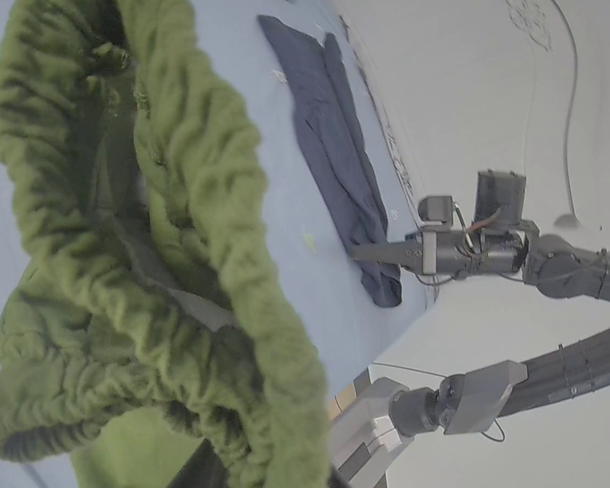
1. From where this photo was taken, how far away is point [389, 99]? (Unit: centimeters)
90.1 cm
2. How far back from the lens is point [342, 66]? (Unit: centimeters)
69.8 cm
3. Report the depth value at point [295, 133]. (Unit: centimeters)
53.0 cm
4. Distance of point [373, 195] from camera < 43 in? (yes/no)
yes
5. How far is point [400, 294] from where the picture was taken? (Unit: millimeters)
615 mm
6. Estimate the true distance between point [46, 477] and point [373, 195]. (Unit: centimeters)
73.9 cm
